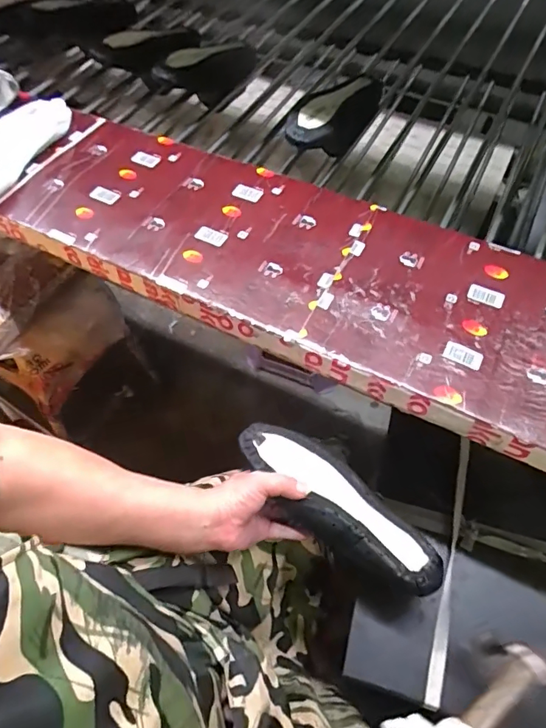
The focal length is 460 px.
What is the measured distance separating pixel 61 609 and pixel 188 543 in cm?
23.4

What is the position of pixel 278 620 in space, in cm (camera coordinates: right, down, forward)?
(0.8, 37.1, 67.0)

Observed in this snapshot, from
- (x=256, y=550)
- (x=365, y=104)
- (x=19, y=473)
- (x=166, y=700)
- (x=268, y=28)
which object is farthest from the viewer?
(x=268, y=28)

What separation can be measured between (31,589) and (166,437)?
1.06 m

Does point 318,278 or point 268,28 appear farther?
point 268,28

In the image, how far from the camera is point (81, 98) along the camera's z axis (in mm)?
932

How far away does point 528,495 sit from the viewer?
1.937 feet

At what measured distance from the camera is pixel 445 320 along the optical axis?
0.53 meters

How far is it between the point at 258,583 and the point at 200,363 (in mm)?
822

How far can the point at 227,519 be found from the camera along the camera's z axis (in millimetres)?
502

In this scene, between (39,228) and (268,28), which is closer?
(39,228)

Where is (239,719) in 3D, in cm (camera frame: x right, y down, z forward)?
(-3.1, 32.3, 42.2)

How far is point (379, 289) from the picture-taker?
55.1 cm

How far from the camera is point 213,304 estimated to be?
54.7cm

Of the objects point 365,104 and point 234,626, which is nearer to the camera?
point 234,626

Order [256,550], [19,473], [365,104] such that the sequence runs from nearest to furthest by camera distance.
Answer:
[19,473]
[256,550]
[365,104]

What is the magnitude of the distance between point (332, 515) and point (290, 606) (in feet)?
0.74

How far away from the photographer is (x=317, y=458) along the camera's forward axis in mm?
557

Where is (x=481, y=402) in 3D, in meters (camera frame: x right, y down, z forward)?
(0.210, 0.039, 0.470)

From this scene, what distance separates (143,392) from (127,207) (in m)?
0.66

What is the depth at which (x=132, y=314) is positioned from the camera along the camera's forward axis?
1.49 meters

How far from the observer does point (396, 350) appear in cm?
50.2

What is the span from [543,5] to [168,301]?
1135 mm
